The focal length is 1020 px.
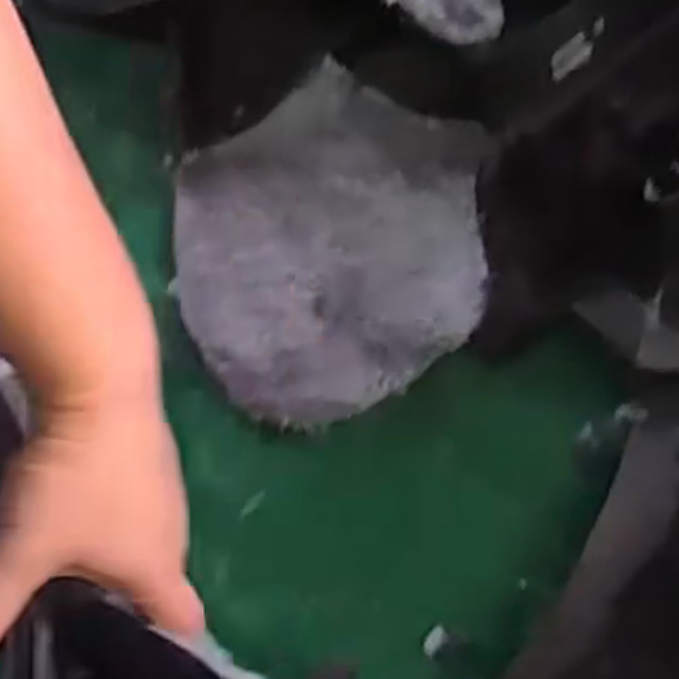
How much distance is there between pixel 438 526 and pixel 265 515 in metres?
0.093

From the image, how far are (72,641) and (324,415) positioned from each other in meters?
0.177

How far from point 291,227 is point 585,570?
237 mm

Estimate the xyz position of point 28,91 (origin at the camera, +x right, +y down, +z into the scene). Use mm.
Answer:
(-94, -75, 304)

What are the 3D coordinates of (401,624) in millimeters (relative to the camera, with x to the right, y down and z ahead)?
(32, 148, 534)

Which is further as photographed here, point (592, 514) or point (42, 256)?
point (592, 514)

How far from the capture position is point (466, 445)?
1.861 ft

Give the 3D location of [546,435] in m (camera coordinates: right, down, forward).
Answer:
(0.112, 0.052, 0.562)

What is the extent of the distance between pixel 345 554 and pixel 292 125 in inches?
9.29

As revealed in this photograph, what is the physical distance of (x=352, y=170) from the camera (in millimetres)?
562

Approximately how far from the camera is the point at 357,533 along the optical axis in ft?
1.816

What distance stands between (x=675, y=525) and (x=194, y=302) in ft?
0.894

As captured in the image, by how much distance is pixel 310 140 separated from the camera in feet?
1.846

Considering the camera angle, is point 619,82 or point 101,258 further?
point 619,82

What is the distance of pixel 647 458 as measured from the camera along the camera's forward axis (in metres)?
0.546

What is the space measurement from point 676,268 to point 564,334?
0.069 meters

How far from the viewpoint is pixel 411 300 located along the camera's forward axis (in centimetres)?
54.5

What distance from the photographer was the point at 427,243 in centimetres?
55.4

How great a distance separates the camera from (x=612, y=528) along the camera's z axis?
1.770ft

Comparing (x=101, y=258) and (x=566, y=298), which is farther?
(x=566, y=298)

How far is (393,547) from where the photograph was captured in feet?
1.811
